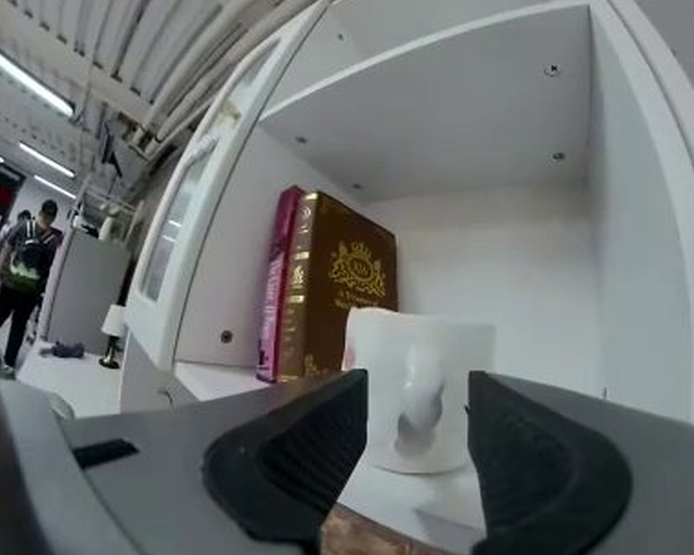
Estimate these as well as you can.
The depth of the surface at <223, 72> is 137.1 cm.
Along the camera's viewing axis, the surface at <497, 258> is 31.9 cm out.
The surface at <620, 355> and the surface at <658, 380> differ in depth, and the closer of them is the surface at <658, 380>.
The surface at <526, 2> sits 25.0 cm from the camera.
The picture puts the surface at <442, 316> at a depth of 35.4 cm.
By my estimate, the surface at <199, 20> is 139.0 cm from the camera.
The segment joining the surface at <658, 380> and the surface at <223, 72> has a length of 201.8 cm.
